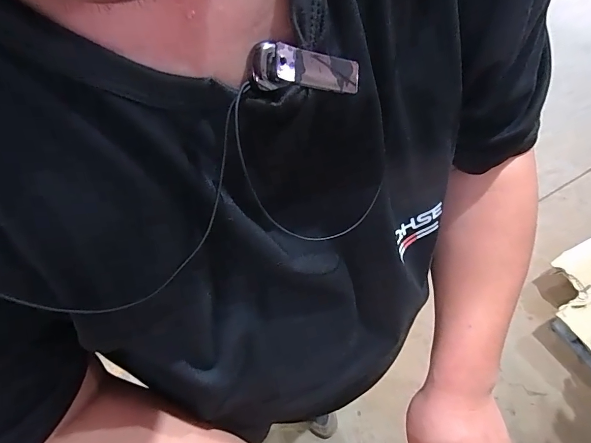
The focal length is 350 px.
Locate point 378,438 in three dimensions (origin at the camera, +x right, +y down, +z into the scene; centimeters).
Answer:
(27.4, 71.6, 114.7)

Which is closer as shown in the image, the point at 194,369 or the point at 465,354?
the point at 194,369

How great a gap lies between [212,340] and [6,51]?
19.0cm

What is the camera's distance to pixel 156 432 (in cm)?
26.8

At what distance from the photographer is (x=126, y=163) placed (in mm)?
162

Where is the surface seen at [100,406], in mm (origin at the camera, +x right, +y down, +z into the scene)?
(-148, 141, 265)

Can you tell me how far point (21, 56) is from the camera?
13.5cm

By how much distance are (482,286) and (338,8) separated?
0.275 meters

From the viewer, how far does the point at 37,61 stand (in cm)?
13.8

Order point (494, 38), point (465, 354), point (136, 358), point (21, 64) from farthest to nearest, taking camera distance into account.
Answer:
1. point (465, 354)
2. point (136, 358)
3. point (494, 38)
4. point (21, 64)

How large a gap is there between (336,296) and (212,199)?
129 millimetres

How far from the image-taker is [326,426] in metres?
1.137

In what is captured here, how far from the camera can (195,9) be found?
0.156 metres

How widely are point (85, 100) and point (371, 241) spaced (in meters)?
0.185

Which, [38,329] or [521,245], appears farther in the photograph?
[521,245]

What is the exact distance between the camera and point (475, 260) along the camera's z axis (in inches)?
13.09

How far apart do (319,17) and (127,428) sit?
11.99 inches

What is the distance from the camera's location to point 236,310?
23.9 centimetres

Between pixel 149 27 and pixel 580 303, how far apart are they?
5.223ft

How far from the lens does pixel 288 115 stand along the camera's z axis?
0.581 feet

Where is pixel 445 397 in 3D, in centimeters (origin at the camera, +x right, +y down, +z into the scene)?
(14.2, 16.7, 32.9)

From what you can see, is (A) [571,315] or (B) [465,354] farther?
(A) [571,315]

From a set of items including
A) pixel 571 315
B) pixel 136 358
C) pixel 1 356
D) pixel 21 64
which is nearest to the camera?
pixel 21 64
